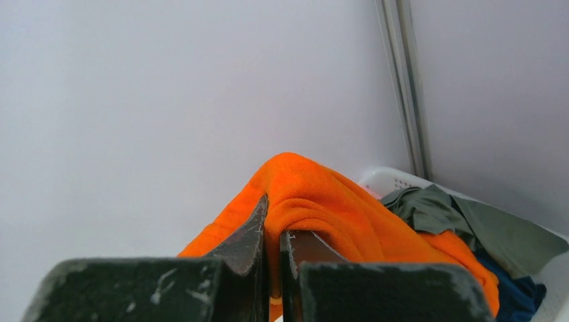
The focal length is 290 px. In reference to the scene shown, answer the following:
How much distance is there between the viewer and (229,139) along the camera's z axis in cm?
44.2

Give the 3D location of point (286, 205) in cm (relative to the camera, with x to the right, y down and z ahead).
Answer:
(0.1, 1.7, 11.3)

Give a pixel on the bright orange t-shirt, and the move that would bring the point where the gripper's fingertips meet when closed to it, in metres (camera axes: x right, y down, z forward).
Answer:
[323, 208], offset (0.019, -0.002, -0.033)

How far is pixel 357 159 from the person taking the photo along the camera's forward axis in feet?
1.852

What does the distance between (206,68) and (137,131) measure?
12.5cm

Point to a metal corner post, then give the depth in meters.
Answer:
(402, 80), 0.491 meters

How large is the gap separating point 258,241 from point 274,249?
0.011 metres

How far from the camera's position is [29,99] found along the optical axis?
1.053ft

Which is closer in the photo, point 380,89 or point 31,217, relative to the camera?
point 31,217

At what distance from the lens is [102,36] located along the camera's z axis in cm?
31.7

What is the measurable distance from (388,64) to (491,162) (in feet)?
0.725

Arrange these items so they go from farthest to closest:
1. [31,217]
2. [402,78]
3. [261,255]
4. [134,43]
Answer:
[402,78]
[31,217]
[134,43]
[261,255]

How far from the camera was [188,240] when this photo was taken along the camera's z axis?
0.511m

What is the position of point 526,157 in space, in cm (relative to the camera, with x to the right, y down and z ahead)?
(31.7, -0.7, 37.6)

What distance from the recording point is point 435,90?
1.522ft

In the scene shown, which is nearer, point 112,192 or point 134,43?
point 134,43

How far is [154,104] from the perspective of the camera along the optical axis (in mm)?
374

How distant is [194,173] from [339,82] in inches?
10.58

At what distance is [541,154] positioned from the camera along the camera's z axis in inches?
13.92

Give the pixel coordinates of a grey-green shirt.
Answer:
(463, 217)
